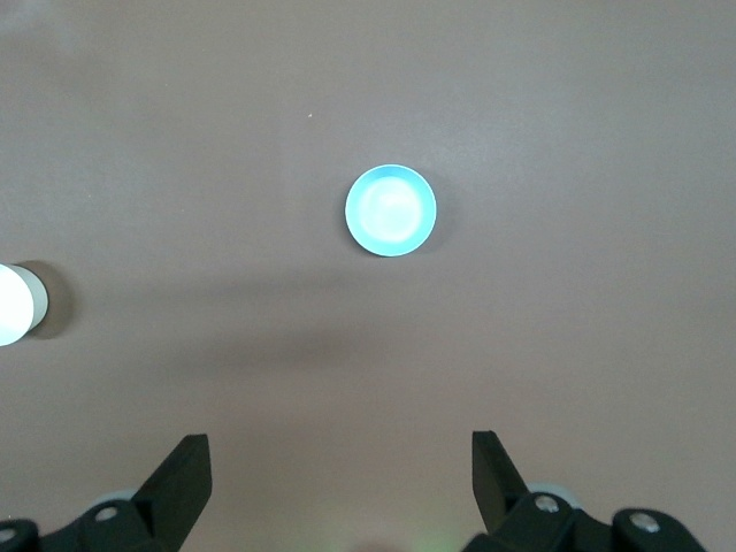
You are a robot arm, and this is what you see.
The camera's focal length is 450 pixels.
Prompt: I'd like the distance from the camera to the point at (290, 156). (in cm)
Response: ~62.7 centimetres.

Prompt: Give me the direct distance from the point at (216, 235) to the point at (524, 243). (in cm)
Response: ~44.6 centimetres.

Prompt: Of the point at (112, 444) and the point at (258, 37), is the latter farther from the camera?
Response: No.

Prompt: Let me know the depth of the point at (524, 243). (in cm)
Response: ~63.8 centimetres.

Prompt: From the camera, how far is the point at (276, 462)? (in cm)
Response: ~70.0 centimetres.

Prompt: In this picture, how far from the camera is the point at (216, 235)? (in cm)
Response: ~64.7 centimetres.

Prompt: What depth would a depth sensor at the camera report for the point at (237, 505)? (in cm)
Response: ~71.3 centimetres.

